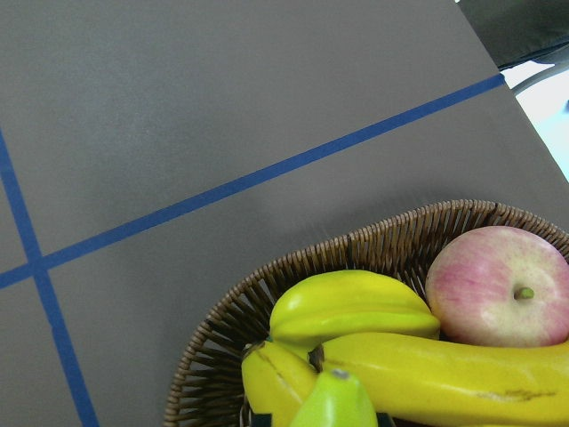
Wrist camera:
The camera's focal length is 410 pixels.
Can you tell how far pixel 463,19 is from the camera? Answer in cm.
about 36.6 cm
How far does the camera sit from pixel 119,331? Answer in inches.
about 11.0 in
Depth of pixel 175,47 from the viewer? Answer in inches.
about 13.2 in
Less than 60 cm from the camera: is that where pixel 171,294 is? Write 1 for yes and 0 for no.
1
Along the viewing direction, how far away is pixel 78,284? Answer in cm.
about 28.5 cm
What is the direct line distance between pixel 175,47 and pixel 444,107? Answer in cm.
about 22.7 cm
